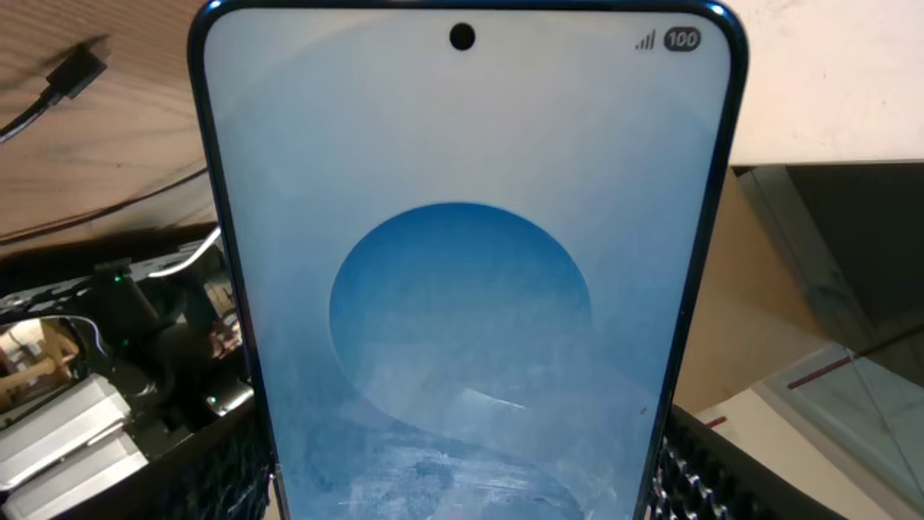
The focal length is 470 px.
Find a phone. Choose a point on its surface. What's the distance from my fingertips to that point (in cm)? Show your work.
Where the fingertips would meet: at (461, 426), depth ≈ 9.5 cm
Phone: at (467, 149), depth ≈ 6.7 cm
Ahead = object depth - fingertip depth = 6.7 - 9.5 = -2.8 cm
Right of the fingertips ≈ 0.1 cm
Down from the fingertips ≈ -4.9 cm
Straight-line distance = √(ahead² + right² + down²) = √((-2.8)² + 0.1² + (-4.9)²) = 5.6 cm
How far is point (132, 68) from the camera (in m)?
0.244
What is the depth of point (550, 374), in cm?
8.1
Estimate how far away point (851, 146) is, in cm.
55.9
